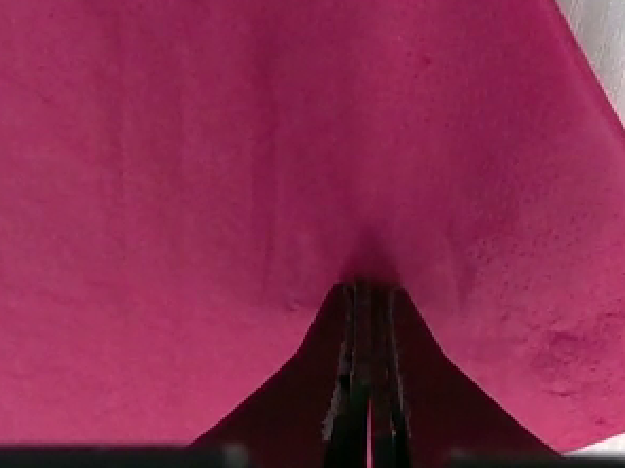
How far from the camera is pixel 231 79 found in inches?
5.19

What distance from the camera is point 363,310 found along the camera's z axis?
0.134 m

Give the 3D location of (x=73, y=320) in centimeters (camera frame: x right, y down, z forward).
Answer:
(-4.6, 1.7, 16.6)

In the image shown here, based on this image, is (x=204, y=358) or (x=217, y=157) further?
(x=204, y=358)

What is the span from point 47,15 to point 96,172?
28 mm

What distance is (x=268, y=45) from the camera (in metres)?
0.128

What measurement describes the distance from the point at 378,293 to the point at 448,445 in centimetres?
6.4

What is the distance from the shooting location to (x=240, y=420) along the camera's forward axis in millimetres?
90

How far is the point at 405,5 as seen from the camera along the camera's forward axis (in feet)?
0.395

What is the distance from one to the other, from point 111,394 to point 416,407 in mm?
100

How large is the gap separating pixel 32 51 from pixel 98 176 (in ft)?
0.077

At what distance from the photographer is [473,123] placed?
0.424 feet

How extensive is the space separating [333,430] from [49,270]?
91 mm

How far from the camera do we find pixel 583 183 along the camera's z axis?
132 mm

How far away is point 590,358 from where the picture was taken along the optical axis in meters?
0.151

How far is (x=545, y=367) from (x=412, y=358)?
56 millimetres

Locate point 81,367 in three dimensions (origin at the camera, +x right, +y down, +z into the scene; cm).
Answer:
(-4.6, 2.7, 17.2)

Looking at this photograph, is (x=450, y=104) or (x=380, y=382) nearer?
(x=380, y=382)

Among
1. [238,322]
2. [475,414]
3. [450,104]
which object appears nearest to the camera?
[475,414]

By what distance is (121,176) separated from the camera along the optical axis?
0.145 m

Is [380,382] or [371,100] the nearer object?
[380,382]

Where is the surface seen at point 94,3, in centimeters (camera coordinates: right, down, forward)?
(-3.3, -3.5, 12.8)

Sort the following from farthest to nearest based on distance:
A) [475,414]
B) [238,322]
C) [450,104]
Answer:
[238,322] > [450,104] > [475,414]
